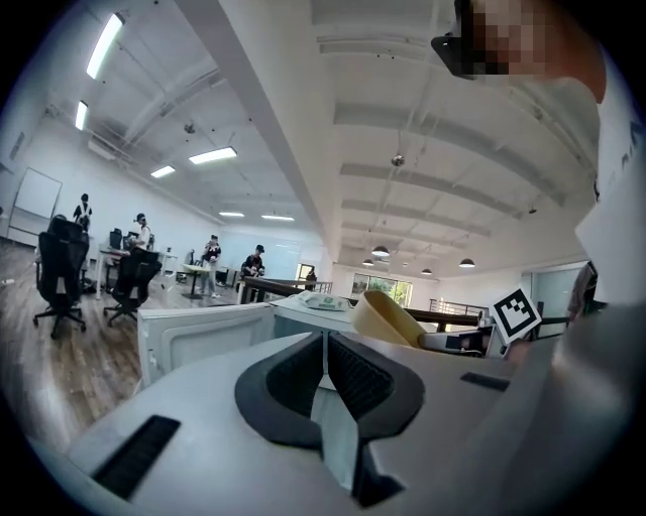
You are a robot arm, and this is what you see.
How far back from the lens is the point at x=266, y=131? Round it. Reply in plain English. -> Roughly 1.0 m from the viewpoint.
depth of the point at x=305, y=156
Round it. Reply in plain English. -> 1.5 m from the camera.
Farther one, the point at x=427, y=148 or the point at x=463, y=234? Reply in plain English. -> My answer is the point at x=463, y=234.
